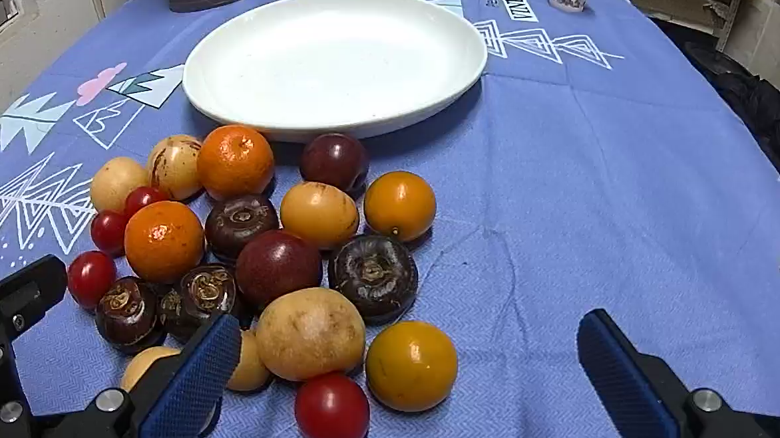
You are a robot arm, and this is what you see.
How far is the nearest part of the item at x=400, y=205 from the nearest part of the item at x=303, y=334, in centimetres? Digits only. 5.3
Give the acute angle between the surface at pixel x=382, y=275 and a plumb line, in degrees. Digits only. 84
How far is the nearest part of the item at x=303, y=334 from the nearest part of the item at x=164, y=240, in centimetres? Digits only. 6.2
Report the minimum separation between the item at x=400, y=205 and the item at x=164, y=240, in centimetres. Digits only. 8.5
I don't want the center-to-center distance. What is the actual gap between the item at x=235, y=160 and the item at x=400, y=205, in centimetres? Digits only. 6.1
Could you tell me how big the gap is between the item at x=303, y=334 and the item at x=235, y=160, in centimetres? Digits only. 9.2
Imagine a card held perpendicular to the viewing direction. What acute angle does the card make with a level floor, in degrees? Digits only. 41
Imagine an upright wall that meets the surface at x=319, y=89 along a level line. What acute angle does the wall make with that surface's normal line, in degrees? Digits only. 0
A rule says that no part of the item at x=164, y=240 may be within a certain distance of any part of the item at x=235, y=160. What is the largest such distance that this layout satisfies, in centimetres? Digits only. 2.5
